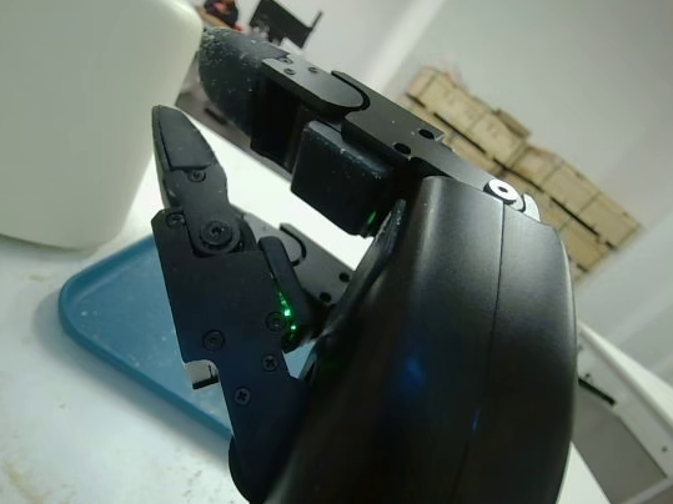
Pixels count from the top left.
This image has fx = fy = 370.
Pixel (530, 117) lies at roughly 343 centimetres from the camera.
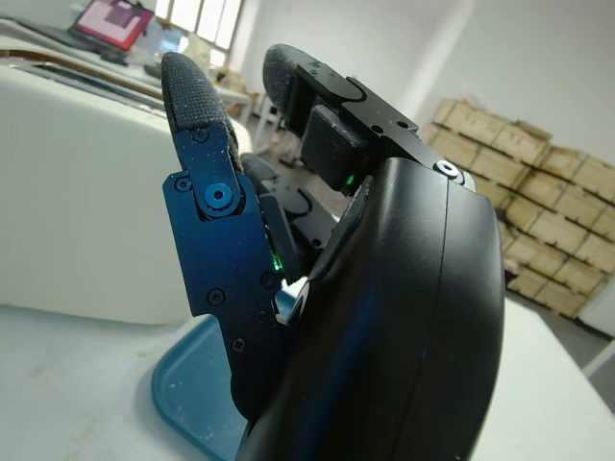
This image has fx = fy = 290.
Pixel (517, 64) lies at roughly 282 centimetres from the camera.
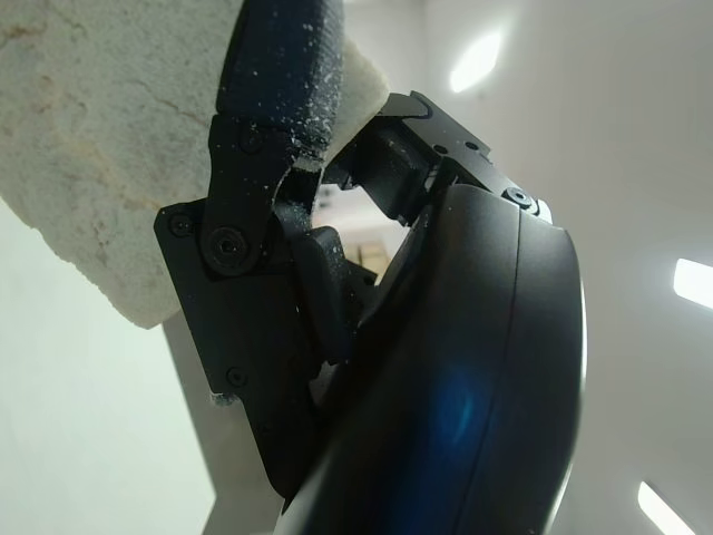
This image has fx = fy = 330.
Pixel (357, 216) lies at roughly 367 centimetres from the camera.
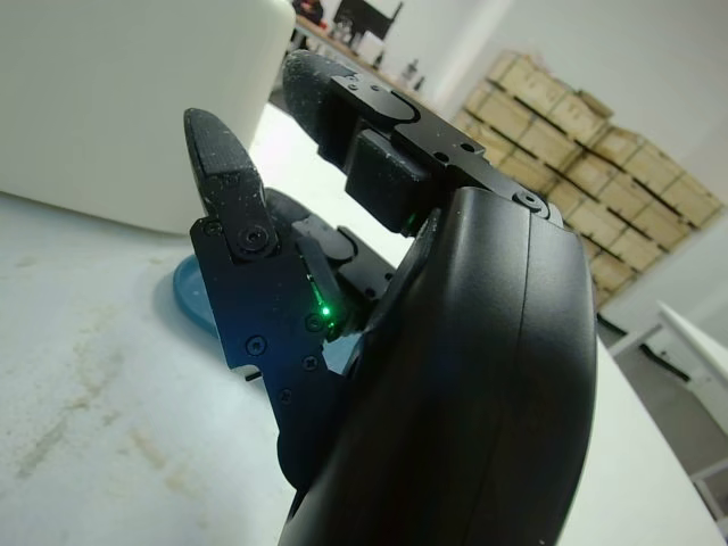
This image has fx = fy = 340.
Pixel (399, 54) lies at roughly 332 centimetres from the camera.
